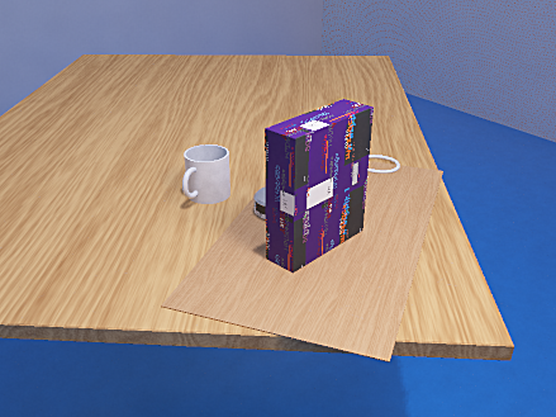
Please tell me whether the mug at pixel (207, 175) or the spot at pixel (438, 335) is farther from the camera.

the mug at pixel (207, 175)

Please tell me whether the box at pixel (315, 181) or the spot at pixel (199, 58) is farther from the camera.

the spot at pixel (199, 58)

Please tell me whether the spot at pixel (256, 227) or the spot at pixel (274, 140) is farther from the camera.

the spot at pixel (256, 227)

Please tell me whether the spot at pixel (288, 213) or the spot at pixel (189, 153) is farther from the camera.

the spot at pixel (189, 153)

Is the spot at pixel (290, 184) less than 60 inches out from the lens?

yes

